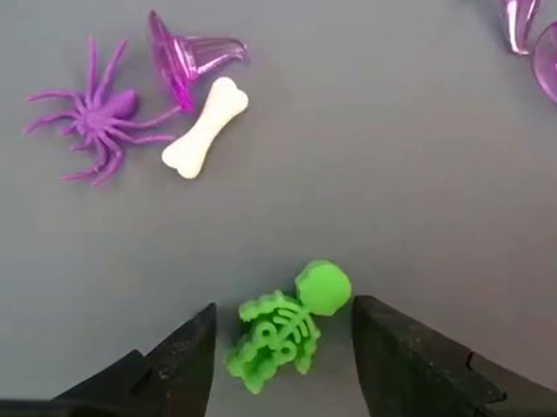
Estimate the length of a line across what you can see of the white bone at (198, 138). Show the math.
Real span ~ 2.4 cm
Edges: (176, 169), (236, 86)
Apparent span = sqrt((236 - 176)**2 + (169 - 86)**2) = 102 px
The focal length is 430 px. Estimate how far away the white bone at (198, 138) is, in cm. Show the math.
Depth = focal length * real span / apparent span = 430 * 2.4 / 102 = 10.1 cm
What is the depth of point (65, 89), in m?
0.102
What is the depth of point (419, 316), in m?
0.109
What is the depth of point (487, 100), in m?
0.108
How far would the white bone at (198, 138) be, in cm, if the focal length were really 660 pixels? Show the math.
Depth = focal length * real span / apparent span = 660 * 2.4 / 102 = 15.5 cm
